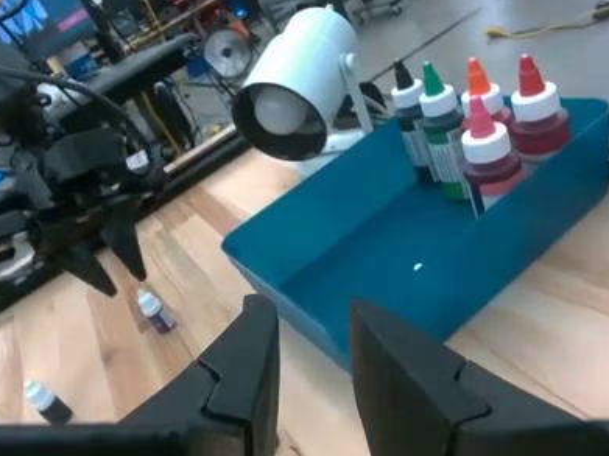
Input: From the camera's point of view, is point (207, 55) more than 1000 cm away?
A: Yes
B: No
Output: B
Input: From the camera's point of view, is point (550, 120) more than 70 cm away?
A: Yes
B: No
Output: B
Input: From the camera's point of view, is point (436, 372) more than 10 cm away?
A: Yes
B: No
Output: B
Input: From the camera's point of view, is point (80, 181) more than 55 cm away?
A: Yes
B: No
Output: B
